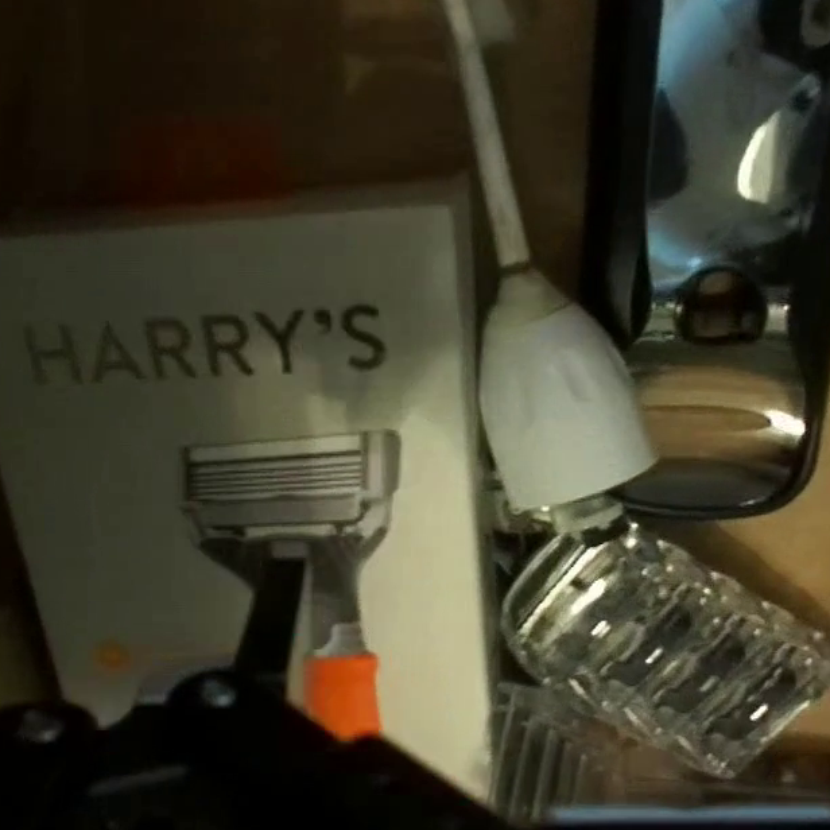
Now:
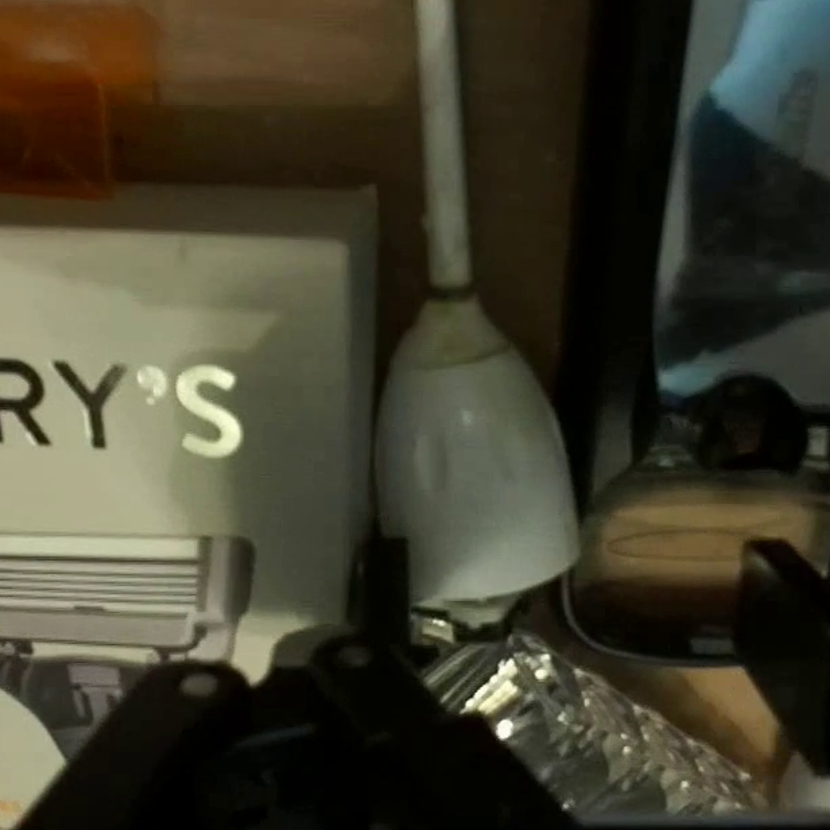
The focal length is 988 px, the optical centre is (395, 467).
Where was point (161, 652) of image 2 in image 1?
[337, 526]
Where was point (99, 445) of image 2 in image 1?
[287, 370]
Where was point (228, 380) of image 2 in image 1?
[374, 314]
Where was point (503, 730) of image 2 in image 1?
[597, 589]
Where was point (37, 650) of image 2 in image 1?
[248, 532]
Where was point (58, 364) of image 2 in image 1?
[257, 314]
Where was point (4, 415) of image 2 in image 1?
[221, 355]
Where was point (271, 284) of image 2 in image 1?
[400, 241]
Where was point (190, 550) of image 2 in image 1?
[354, 443]
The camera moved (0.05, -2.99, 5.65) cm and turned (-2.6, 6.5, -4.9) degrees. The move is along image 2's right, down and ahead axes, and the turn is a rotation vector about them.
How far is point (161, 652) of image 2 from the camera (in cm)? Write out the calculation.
Match in image 1: (337, 526)
Lens distortion: small
With the camera's turn undone = (337, 526) rotated by (2.6, -6.5, 4.9) degrees = (221, 472)
Shift in y = 472 − 652 = -180 px
Pixels from centre = 472 − 467 = 5 px
Depth = (focal length × move down − pixels from centre × move ahead) / shift = (988 × (-2.99) − 5 × 5.65) / (-180) = (-2954.12 − 28.25) / (-180) = -2982.37 / (-180) = 16.6 cm
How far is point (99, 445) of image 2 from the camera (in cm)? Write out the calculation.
Match in image 1: (287, 370)
Lens distortion: small
With the camera's turn undone = (287, 370) rotated by (2.6, -6.5, 4.9) degrees = (182, 308)
Shift in y = 308 − 445 = -137 px
Pixels from centre = 308 − 467 = -159 px
Depth = (focal length × move down − pixels from centre × move ahead) / shift = (988 × (-2.99) − (-159) × 5.65) / (-137) = (-2954.12 − (-898.35)) / (-137) = -2055.77 / (-137) = 15.0 cm
